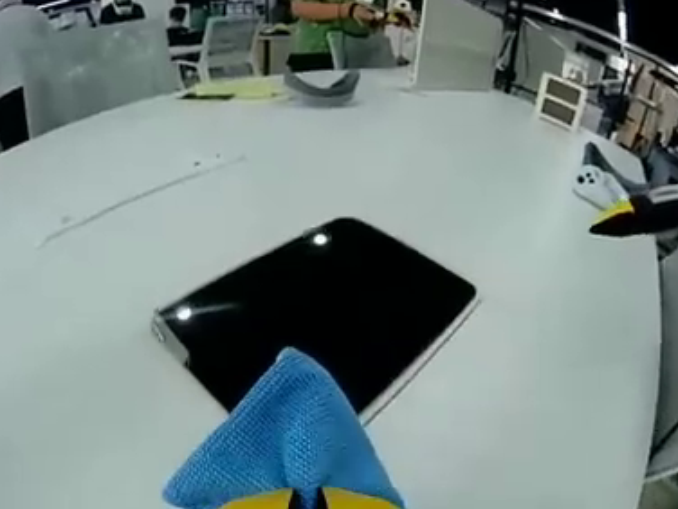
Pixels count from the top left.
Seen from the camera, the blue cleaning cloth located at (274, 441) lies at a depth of 12 cm.
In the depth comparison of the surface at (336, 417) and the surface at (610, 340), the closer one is the surface at (336, 417).
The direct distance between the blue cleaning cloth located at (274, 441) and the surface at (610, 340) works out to 34 cm.
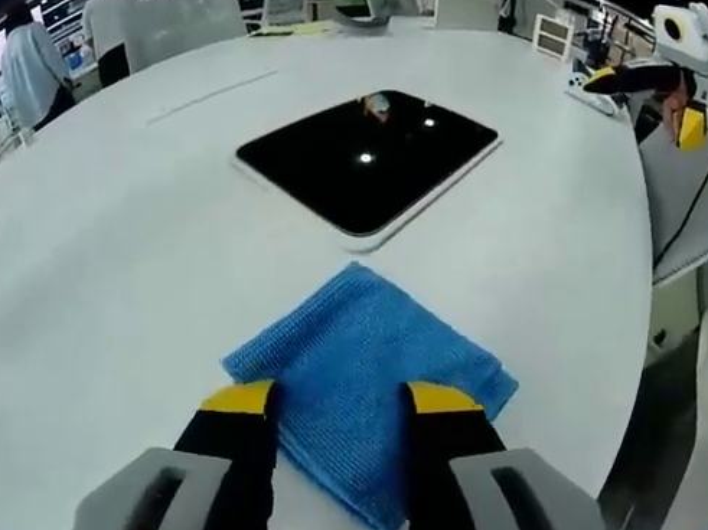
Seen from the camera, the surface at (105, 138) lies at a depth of 32 cm.
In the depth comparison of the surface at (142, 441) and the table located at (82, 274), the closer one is the surface at (142, 441).
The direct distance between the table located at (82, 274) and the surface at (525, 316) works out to 31 cm.
